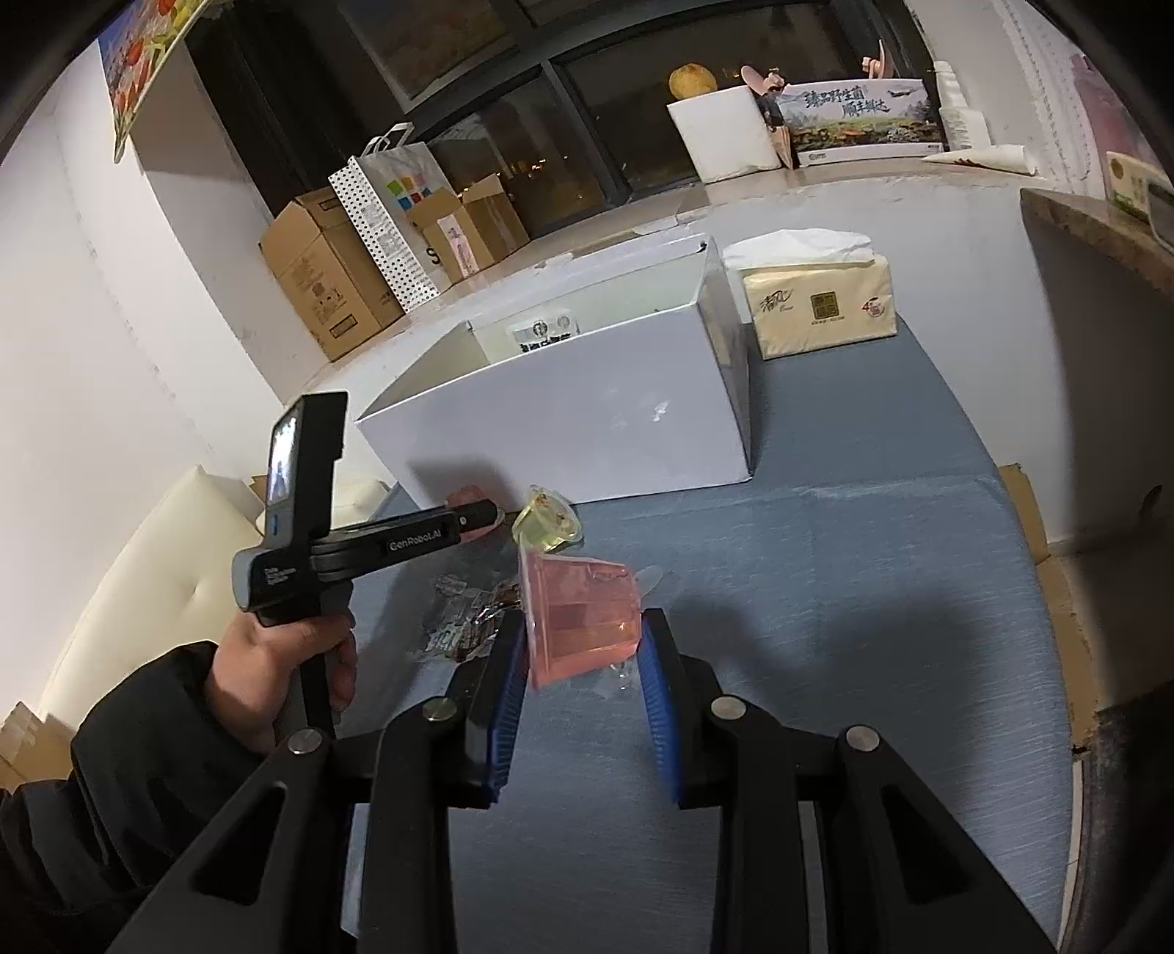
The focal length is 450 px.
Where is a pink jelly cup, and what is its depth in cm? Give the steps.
Pixel: (580, 616)
Edges: (527, 616), (639, 604)
Apparent span = √((639 − 527)² + (616 − 604)²) = 113 px
Physical span ≈ 2.8 cm
Distance = focal length × physical span ÷ apparent span = 450 × 2.8 ÷ 113 = 11.2 cm
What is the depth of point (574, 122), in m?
0.743
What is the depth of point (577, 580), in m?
0.115
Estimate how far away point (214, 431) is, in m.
1.027
